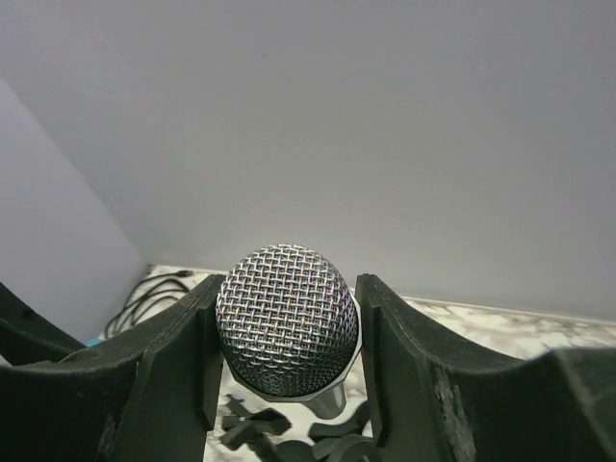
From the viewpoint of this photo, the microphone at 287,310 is 4.2in away.
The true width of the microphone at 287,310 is 1.8in.
